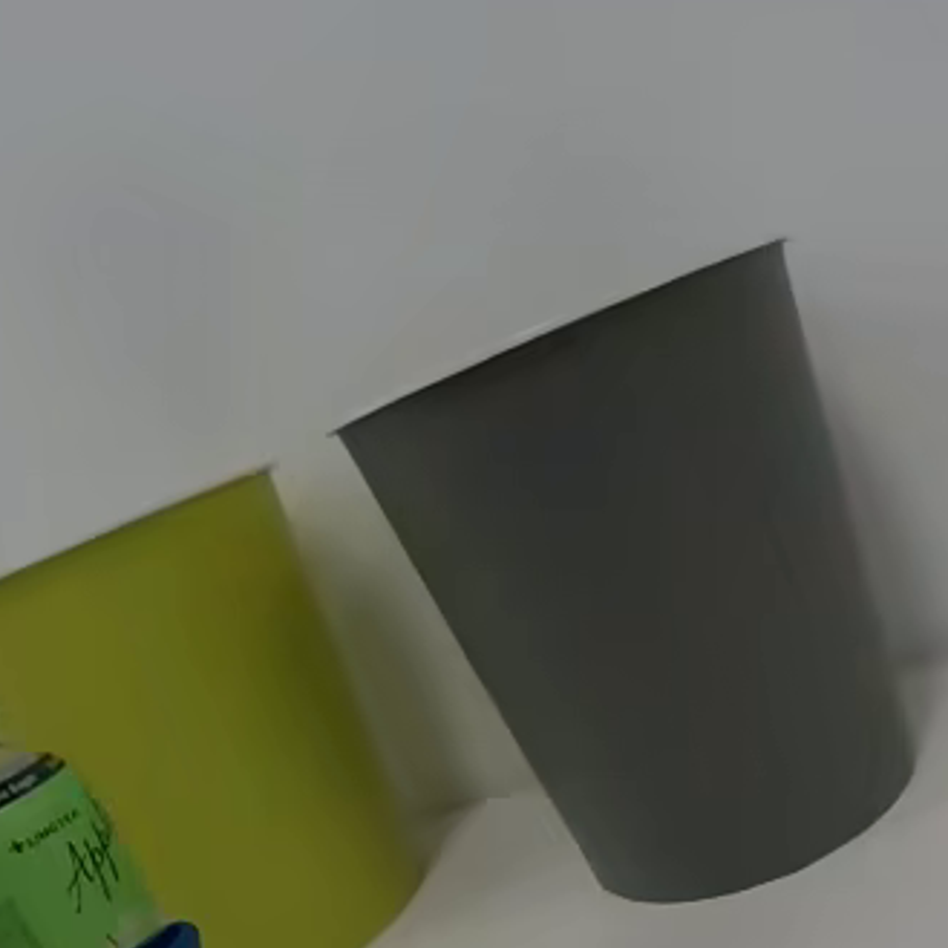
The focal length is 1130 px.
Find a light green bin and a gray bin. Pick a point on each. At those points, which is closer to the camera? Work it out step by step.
Light green bin: pixel (191, 698), depth ≈ 49.5 cm
Gray bin: pixel (655, 589), depth ≈ 41.1 cm
Depths: 41.1 < 49.5
Answer: gray bin
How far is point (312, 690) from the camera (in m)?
0.542
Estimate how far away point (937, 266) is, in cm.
53.3
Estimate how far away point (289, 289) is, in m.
0.588
